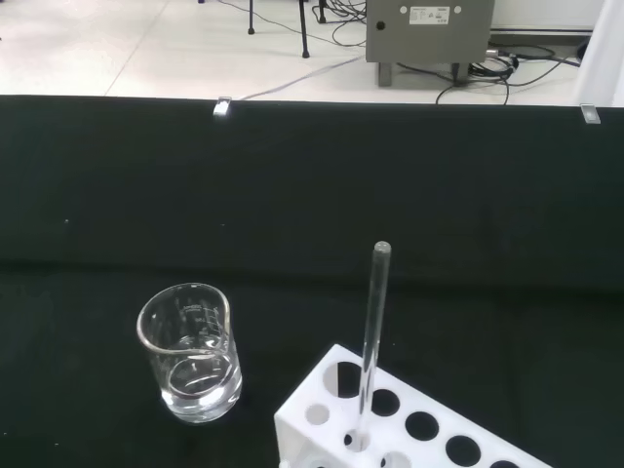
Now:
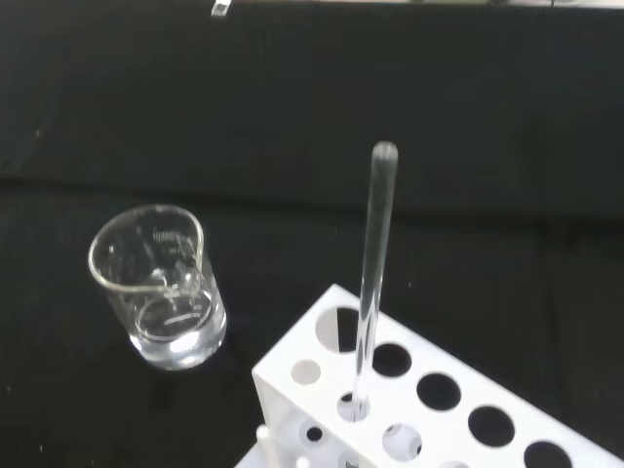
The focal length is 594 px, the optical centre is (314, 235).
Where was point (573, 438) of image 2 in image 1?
[526, 458]
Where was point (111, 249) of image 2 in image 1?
[154, 316]
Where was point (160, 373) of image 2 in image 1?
[187, 426]
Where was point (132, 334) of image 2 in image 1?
[164, 391]
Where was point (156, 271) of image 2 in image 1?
[184, 338]
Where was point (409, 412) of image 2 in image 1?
[400, 443]
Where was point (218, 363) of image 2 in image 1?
[236, 415]
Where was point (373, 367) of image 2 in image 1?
[372, 408]
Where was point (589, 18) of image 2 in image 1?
[534, 118]
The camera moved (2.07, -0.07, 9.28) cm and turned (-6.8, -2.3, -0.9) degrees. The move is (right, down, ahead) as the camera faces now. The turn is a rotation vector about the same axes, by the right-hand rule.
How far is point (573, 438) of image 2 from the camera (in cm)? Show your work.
Match in image 1: (526, 458)
Lens distortion: small
Without the rotation = (526, 458) rotated by (6.8, 2.3, 0.9) degrees = (542, 387)
Parallax in y = 387 - 438 = -51 px
Pixels from centre = 387 - 235 = 152 px
Depth = (focal length * move down - pixels from centre * move ahead) / parallax = (594 * (-0.07) - 152 * 9.28) / (-51) = (-41.58 - 1410.56) / (-51) = -1452.14 / (-51) = 28.5 cm
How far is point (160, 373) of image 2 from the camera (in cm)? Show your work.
Match in image 1: (187, 426)
Lens distortion: small
Without the rotation = (187, 426) rotated by (6.8, 2.3, 0.9) degrees = (213, 348)
Parallax in x = 213 - 160 = 53 px
Pixels from centre = 213 - 314 = -101 px
Depth = (focal length * move right - pixels from centre * move ahead) / parallax = (594 * 2.07 - (-101) * 9.28) / 53 = (1229.58 - (-937.28)) / 53 = 2166.86 / 53 = 40.9 cm
